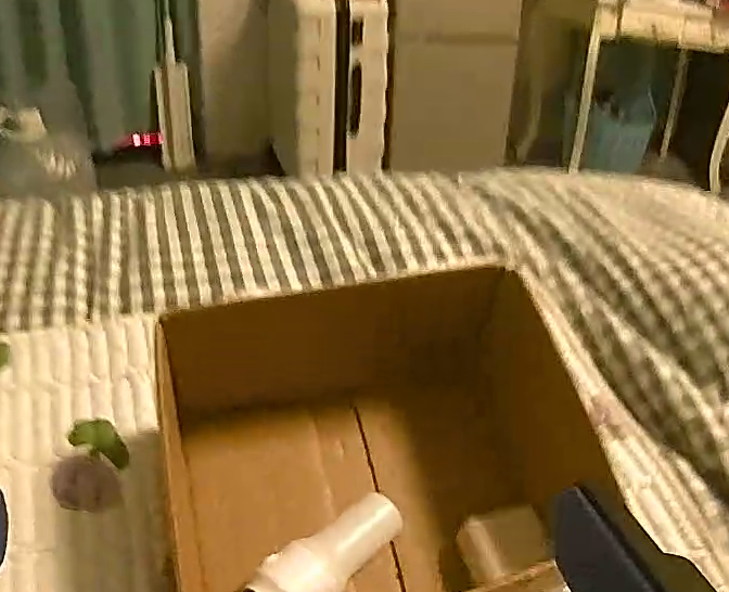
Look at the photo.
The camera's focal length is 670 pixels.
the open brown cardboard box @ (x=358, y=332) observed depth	0.408 m
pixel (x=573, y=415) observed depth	0.347 m
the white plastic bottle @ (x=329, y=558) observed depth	0.341 m
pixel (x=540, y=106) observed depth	2.260 m
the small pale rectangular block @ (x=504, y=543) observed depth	0.366 m
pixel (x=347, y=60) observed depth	1.736 m
